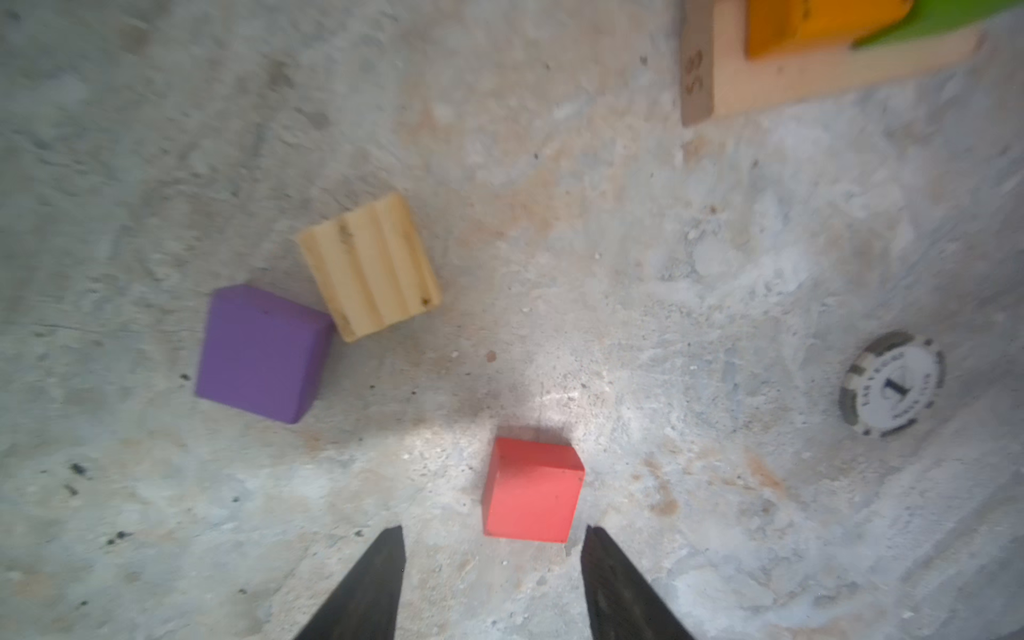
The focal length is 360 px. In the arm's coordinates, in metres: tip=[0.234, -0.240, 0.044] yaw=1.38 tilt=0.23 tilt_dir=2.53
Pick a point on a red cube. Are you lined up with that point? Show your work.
Red cube: pixel (535, 474)
Going straight down, the gripper lands at: (480, 463)
Error right in the picture ~ 0.017 m
Error up in the picture ~ 0.002 m
Picture right, in the arm's axes = (cos(yaw), sin(yaw)) = (cos(1.38), sin(1.38)) = (0.190, 0.982)
Picture up, in the arm's axes = (-sin(yaw), cos(yaw)) = (-0.982, 0.190)
Move = error right * picture right + error up * picture up = 0.017 * (0.190, 0.982) + 0.002 * (-0.982, 0.190) = (0.001, 0.017) m
Goal = tip + move = (0.234, -0.240) + (0.001, 0.017) = (0.235, -0.223) m
Distance to move = sqrt(0.001**2 + 0.017**2) = 0.017 m
Lined up (within 0.02 m)? 0.017 < 0.02, so yes
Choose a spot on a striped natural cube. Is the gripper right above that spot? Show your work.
Striped natural cube: pixel (364, 254)
Going straight down, the gripper lands at: (480, 463)
Error right in the picture ~ -0.032 m
Error up in the picture ~ 0.069 m
Picture right, in the arm's axes = (cos(yaw), sin(yaw)) = (cos(1.38), sin(1.38)) = (0.190, 0.982)
Picture up, in the arm's axes = (-sin(yaw), cos(yaw)) = (-0.982, 0.190)
Move = error right * picture right + error up * picture up = -0.032 * (0.190, 0.982) + 0.069 * (-0.982, 0.190) = (-0.074, -0.018) m
Goal = tip + move = (0.234, -0.240) + (-0.074, -0.018) = (0.160, -0.258) m
Distance to move = sqrt((-0.074)**2 + (-0.018)**2) = 0.076 m
Lined up (within 0.02 m)? 0.076 >= 0.02, so no
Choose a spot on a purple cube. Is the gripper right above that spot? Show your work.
Purple cube: pixel (268, 336)
Going straight down, the gripper lands at: (480, 463)
Error right in the picture ~ -0.059 m
Error up in the picture ~ 0.049 m
Picture right, in the arm's axes = (cos(yaw), sin(yaw)) = (cos(1.38), sin(1.38)) = (0.190, 0.982)
Picture up, in the arm's axes = (-sin(yaw), cos(yaw)) = (-0.982, 0.190)
Move = error right * picture right + error up * picture up = -0.059 * (0.190, 0.982) + 0.049 * (-0.982, 0.190) = (-0.059, -0.049) m
Goal = tip + move = (0.234, -0.240) + (-0.059, -0.049) = (0.175, -0.289) m
Distance to move = sqrt((-0.059)**2 + (-0.049)**2) = 0.077 m
Lined up (within 0.02 m)? 0.077 >= 0.02, so no
